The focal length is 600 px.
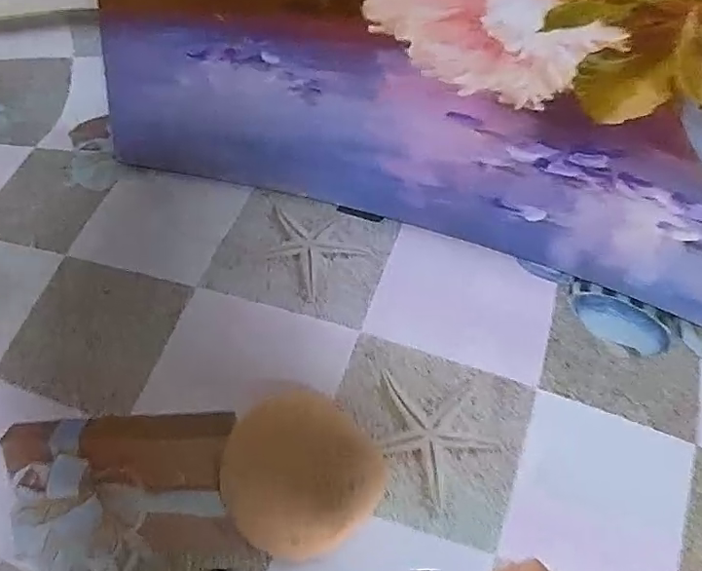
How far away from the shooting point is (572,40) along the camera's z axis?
179 mm

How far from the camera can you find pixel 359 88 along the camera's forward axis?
0.215m

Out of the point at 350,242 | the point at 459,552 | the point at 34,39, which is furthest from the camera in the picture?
the point at 34,39

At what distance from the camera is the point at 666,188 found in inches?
7.68

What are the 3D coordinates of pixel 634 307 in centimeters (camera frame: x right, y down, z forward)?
(11.5, 0.4, 22.6)

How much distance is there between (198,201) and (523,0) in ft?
0.512

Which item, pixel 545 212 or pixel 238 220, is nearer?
pixel 545 212

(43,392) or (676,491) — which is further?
(43,392)

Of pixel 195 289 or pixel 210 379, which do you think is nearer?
pixel 210 379

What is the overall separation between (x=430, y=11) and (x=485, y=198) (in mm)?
74

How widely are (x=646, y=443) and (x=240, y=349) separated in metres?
0.151

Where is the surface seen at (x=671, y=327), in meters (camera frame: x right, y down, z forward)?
(0.131, 0.011, 0.220)

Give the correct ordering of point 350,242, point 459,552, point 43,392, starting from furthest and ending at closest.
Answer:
point 350,242, point 43,392, point 459,552

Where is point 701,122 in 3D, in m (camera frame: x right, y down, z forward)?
(0.119, -0.063, 0.177)

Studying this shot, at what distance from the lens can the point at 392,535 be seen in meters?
0.174

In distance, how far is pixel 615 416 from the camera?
19.7 centimetres

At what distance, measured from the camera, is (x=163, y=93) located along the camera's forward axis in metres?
0.240

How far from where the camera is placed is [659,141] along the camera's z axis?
7.36 inches

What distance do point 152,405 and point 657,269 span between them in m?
0.197

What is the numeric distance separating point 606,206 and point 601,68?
0.053m

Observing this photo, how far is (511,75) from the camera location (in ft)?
0.635

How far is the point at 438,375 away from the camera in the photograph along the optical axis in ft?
0.677

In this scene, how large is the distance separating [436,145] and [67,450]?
0.174 m
